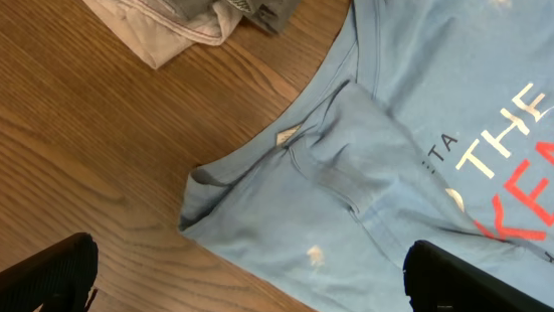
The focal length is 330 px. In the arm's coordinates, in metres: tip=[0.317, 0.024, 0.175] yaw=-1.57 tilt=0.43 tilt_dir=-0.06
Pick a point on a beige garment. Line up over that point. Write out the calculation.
Beige garment: at (128, 6)
Where the gripper would land: (246, 170)
Gap right in the image ≈ -0.093 m
Gap up in the image ≈ 0.128 m
Image right, in the arm's axes = (cos(yaw), sin(yaw)) = (cos(-1.57), sin(-1.57)) = (0.001, -1.000)
Image up, in the arm's axes = (-sin(yaw), cos(yaw)) = (1.000, 0.001)
Move = gap right * image right + gap up * image up = -0.093 * (0.001, -1.000) + 0.128 * (1.000, 0.001) = (0.128, 0.093) m
Goal = tip + move = (0.317, 0.024) + (0.128, 0.093) = (0.445, 0.117) m
Distance to move = sqrt(0.128^2 + 0.093^2) = 0.158 m
Lined up to begin with (within 0.02 m)? 0.158 >= 0.02, so no
